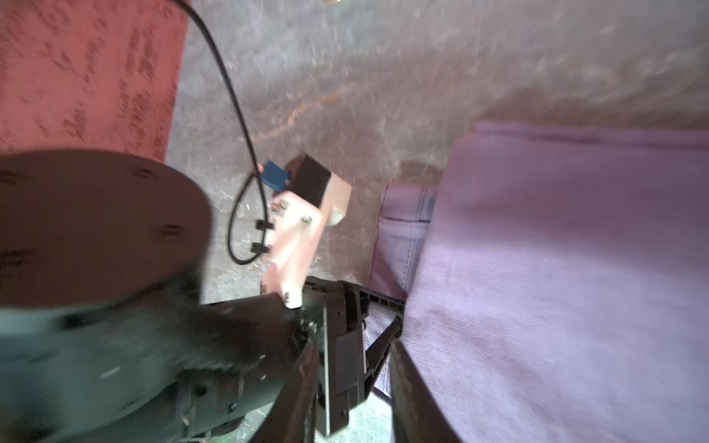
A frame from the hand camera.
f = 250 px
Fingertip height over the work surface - 142 mm
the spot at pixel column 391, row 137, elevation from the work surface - 0 mm
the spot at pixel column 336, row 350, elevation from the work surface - 108 mm
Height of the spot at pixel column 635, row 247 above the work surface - 42 mm
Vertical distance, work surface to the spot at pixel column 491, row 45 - 0 mm
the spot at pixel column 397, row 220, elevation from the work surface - 17 mm
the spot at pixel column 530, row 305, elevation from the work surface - 50 mm
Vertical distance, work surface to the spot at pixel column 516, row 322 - 51 mm
